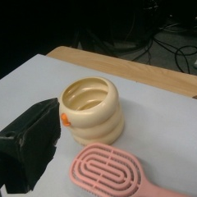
the point at (33, 120)/the point at (126, 102) farther from lens = the point at (126, 102)
the point at (58, 32) vs the cup at (91, 110) nearer = the cup at (91, 110)
camera distance difference the point at (144, 19) vs the point at (117, 153) = 50.4 inches
the point at (117, 153)–the cup at (91, 110) distance = 3.1 inches
camera-to-point at (165, 80) distance = 17.2 inches
the point at (70, 103) distance from viewpoint = 12.3 inches
distance between the point at (58, 32) and the point at (144, 19) = 33.5 inches
